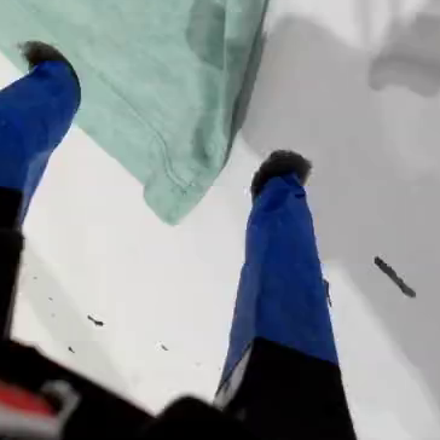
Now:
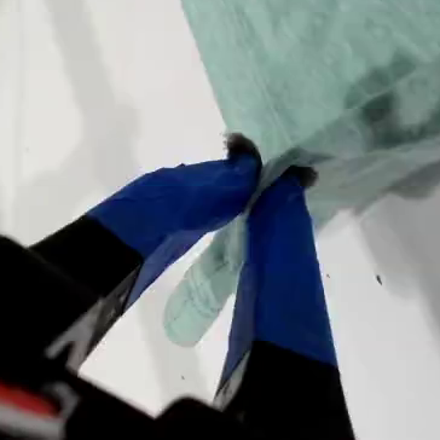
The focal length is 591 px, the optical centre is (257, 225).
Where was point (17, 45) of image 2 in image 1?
out of view
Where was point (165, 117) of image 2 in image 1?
out of view
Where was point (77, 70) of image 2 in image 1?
out of view
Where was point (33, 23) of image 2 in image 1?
out of view
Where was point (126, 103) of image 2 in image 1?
out of view
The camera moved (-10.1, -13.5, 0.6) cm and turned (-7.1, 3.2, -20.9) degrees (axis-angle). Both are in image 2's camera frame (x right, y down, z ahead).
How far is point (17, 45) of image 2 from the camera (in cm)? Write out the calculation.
Same point in image 1: out of view, so can't triangulate
Estimated depth ≈ 41.2 cm
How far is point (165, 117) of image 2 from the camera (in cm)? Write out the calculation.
Same point in image 1: out of view, so can't triangulate
Estimated depth ≈ 33.2 cm
